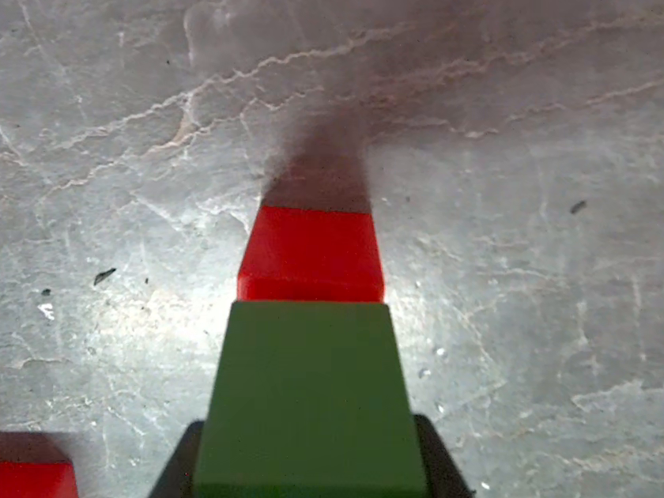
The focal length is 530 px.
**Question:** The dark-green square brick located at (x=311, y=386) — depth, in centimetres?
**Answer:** About 9.3 centimeters.

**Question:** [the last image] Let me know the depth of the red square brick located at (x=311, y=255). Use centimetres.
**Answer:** About 12.9 centimeters.

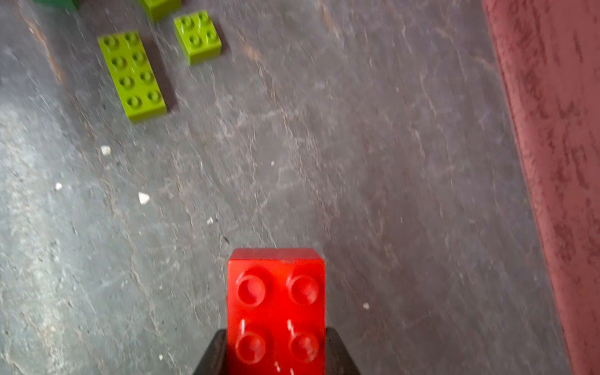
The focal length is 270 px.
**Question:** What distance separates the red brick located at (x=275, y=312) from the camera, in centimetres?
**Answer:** About 8.3 centimeters.

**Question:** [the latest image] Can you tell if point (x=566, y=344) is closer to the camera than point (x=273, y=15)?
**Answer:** No.

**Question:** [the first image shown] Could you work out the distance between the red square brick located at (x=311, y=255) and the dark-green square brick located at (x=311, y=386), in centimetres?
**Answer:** About 4.1 centimeters.

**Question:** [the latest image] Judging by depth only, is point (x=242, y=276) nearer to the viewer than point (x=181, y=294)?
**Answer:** Yes.

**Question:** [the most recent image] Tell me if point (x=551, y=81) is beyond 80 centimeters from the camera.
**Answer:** No.

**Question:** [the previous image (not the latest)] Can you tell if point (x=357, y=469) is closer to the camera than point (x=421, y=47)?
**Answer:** Yes.

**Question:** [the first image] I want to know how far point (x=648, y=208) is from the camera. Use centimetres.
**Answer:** About 15.0 centimeters.

